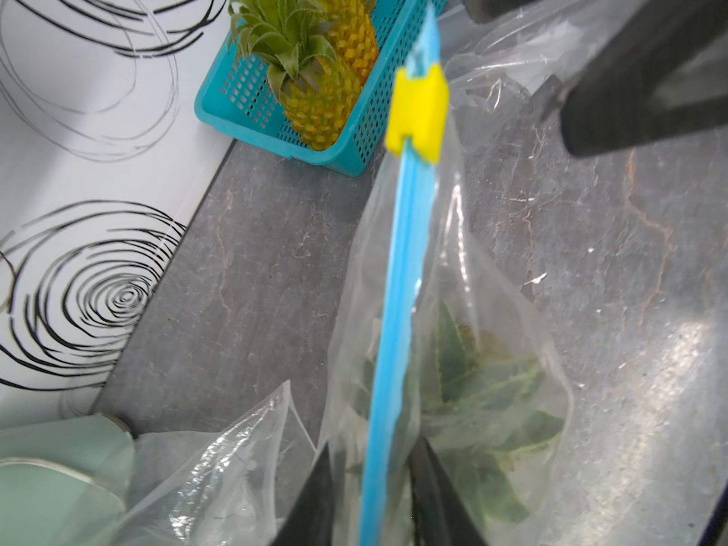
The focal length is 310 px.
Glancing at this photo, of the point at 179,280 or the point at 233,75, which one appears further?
the point at 179,280

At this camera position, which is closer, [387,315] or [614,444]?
[387,315]

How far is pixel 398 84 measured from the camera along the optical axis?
2.68 inches

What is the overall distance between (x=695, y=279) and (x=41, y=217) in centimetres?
74.6

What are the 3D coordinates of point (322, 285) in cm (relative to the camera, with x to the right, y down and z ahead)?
(-5.5, 1.7, 41.4)

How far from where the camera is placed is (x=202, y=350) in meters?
0.469

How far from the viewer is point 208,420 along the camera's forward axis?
43.8cm

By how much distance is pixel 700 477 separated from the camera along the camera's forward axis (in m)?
0.239

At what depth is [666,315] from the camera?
26.9cm

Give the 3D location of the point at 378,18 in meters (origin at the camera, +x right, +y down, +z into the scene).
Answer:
(0.024, -0.365, 0.470)

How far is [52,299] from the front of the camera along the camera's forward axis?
1.514 feet

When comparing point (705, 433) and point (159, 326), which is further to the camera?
point (159, 326)

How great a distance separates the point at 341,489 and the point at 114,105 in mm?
553

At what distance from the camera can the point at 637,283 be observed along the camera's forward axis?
28.3 cm

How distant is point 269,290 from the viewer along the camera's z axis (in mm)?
446

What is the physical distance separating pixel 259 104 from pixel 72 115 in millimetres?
230

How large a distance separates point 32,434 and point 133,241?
272 mm

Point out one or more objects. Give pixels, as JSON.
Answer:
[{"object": "yellow slider", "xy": [416, 116]}]
